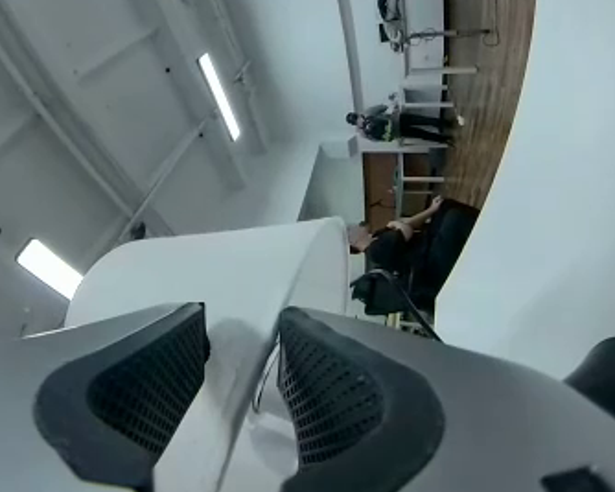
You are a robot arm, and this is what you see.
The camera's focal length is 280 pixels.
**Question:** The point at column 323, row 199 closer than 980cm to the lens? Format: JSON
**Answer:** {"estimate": true}

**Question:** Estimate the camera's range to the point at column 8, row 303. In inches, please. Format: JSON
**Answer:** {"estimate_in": 62.5}

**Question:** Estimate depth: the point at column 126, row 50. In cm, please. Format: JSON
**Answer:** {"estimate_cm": 197.0}

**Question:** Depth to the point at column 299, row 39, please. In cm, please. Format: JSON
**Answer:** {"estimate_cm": 318.4}

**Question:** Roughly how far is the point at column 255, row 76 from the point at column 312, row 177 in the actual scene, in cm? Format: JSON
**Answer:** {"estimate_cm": 189.9}

